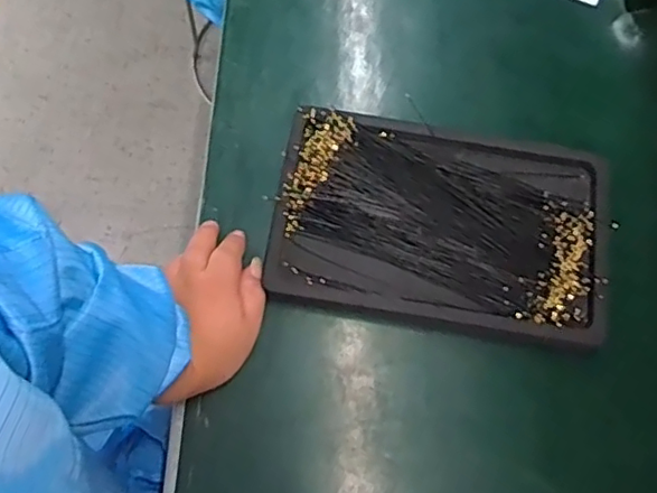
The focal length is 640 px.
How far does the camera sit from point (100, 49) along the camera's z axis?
56.30 inches

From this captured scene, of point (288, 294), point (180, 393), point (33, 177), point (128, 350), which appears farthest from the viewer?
point (33, 177)

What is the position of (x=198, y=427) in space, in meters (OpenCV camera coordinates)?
(-0.090, 0.125, 0.441)

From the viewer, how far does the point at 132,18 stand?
1453 mm

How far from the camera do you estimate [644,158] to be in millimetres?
548

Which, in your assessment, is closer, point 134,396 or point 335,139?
point 134,396

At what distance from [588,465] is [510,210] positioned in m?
0.190

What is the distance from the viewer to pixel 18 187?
51.62 inches

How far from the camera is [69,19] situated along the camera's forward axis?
1452 millimetres

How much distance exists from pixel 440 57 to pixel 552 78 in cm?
10.0

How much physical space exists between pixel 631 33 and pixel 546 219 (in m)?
0.218

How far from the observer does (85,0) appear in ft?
4.830

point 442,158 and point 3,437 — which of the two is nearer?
point 3,437

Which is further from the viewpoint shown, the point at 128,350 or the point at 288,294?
the point at 288,294

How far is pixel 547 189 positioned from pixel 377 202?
0.135m

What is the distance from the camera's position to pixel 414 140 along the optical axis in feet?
1.663

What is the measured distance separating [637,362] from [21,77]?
53.59 inches

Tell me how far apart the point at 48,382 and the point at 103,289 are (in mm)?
57

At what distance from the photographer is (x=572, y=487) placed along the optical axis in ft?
1.454

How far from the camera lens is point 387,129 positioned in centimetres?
51.0

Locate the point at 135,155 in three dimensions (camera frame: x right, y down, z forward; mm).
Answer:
(-408, -193, 1358)

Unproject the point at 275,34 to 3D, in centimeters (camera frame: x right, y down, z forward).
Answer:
(-4.5, -18.1, 55.6)

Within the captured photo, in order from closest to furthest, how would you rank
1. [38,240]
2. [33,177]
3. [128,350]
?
[38,240] → [128,350] → [33,177]
